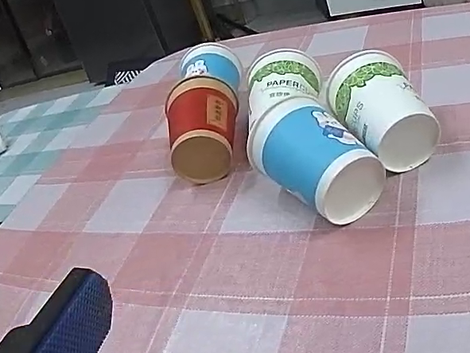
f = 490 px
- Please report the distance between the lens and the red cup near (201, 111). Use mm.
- 434 millimetres
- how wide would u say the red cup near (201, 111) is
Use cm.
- 6.1 centimetres
